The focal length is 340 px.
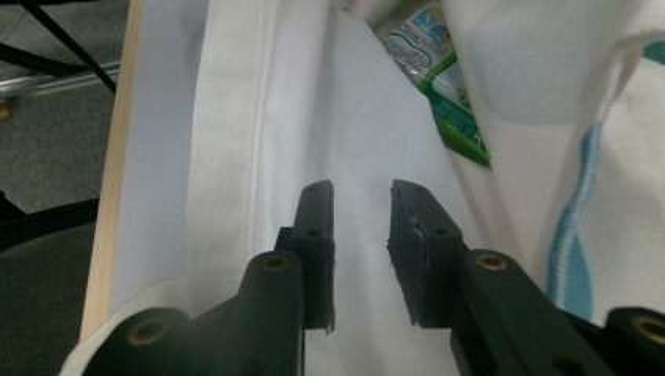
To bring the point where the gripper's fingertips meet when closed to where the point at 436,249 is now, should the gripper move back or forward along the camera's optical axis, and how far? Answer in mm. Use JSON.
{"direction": "back", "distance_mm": 38}

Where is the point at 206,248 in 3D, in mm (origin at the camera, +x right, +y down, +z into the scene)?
(-50, 24, 134)

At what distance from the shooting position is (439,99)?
7.90 inches

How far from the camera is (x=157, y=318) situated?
0.060m

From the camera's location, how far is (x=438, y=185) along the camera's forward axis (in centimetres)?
15.1

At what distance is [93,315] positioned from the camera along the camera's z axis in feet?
0.583

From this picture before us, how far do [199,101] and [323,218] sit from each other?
0.108 metres

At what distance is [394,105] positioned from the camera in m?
0.166

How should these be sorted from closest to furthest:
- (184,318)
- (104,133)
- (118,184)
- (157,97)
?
(184,318) < (118,184) < (157,97) < (104,133)

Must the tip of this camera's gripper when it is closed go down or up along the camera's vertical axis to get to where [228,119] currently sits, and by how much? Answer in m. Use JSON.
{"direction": "up", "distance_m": 0.039}

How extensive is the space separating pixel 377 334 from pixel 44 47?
1.641 m

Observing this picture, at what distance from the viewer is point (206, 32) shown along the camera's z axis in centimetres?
18.1

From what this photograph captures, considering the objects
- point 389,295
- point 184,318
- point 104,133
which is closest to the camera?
point 184,318

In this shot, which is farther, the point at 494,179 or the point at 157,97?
the point at 157,97

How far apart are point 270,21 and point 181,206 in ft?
0.389

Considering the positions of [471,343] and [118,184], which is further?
[118,184]

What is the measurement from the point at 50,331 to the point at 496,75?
0.338 meters

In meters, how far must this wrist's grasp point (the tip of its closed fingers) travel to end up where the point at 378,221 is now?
0.042

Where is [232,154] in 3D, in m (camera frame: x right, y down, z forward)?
(-0.045, -0.015, 0.156)

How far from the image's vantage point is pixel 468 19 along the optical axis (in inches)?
7.35

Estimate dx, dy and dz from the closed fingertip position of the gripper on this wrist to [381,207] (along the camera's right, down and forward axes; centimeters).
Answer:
(1.3, 0.2, 4.1)

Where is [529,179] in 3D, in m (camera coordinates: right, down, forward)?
(0.090, -0.004, 0.154)

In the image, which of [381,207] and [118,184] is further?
[118,184]

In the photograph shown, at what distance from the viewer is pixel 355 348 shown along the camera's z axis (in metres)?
0.144

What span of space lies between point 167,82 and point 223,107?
110 mm

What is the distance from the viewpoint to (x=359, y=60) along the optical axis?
180mm

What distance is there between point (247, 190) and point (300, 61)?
3.06 inches
